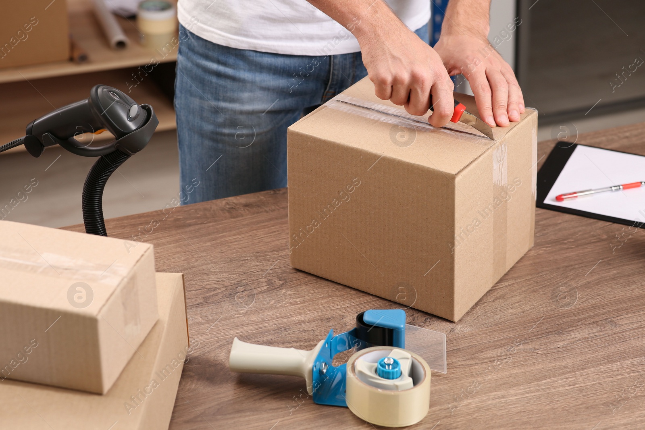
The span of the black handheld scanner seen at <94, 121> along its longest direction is 0.15 m.
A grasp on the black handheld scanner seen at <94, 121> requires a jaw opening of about 0.08 m.
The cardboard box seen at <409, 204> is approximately 0.27 m in width.
